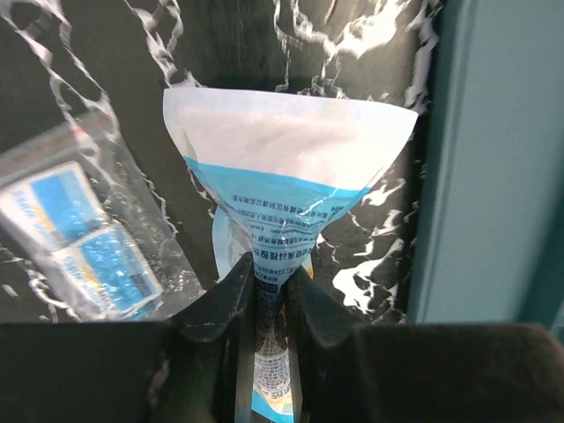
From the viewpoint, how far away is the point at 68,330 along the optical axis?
3.3 centimetres

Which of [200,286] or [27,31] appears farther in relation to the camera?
[200,286]

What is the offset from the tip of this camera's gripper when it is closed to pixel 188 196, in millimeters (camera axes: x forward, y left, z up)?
(35, 45, 28)

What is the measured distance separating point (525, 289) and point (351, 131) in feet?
0.592

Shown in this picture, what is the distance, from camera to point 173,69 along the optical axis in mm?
153

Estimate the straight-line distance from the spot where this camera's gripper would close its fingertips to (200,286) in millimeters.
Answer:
83

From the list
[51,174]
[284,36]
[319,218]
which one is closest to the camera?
[319,218]

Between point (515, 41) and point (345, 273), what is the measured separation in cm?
14.0

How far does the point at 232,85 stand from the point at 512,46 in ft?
0.401

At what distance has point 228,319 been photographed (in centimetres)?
7.7

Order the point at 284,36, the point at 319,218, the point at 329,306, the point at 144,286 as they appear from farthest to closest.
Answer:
the point at 144,286, the point at 284,36, the point at 319,218, the point at 329,306

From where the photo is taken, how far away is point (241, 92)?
4.45 inches

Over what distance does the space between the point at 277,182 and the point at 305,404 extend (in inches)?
2.47

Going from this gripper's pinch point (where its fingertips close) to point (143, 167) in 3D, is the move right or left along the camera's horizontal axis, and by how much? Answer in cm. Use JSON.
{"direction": "left", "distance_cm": 6.6}

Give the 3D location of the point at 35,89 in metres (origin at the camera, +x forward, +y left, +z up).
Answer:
(0.159, 0.112, 0.058)

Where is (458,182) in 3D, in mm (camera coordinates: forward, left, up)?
(177, -94, 16)

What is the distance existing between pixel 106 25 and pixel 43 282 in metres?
0.162

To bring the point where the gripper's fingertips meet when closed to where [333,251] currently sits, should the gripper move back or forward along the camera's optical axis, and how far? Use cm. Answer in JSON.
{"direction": "forward", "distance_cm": 5.1}

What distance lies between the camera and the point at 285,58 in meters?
0.150

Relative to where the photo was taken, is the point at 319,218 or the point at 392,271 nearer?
the point at 319,218

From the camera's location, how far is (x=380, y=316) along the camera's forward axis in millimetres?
225

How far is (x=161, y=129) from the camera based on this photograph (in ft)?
0.548

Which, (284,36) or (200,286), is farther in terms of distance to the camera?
(200,286)

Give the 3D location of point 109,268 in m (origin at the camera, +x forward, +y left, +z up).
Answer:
(0.190, 0.092, -0.030)

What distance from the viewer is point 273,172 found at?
4.27 inches

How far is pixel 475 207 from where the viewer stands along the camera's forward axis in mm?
183

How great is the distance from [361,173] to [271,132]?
3.1cm
